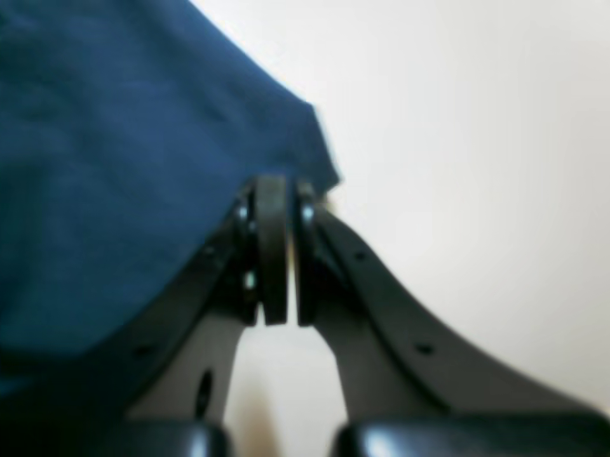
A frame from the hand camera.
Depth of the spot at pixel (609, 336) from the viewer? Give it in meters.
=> 0.288m
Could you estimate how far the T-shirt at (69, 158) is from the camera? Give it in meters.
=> 0.175m
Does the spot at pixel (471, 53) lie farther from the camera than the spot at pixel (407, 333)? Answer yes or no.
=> yes
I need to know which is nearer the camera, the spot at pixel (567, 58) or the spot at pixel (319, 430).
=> the spot at pixel (319, 430)
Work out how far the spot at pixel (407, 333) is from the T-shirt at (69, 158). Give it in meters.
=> 0.189m
